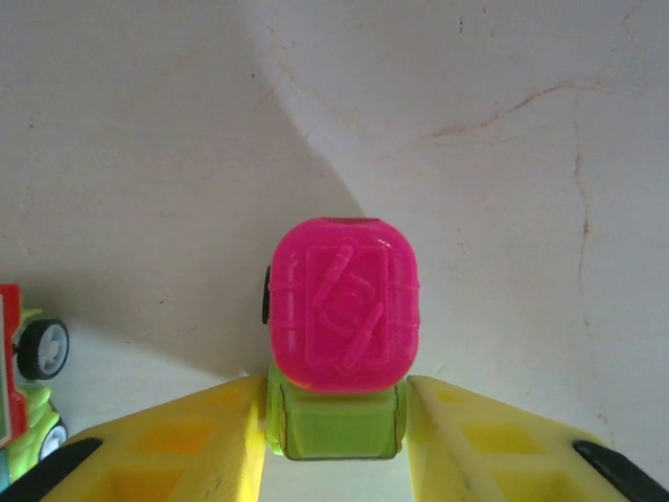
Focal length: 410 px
Of the spot at column 406, row 86 and the pink-topped truck at pixel column 343, row 335, the one farther from the camera is the spot at column 406, row 86.
Seen from the camera, the spot at column 202, row 340 lies at a depth of 9.7cm.
By my estimate, the spot at column 360, row 145 is 9.7cm from the camera.
The camera's distance to the spot at column 298, row 478 comes out to 10.0cm.
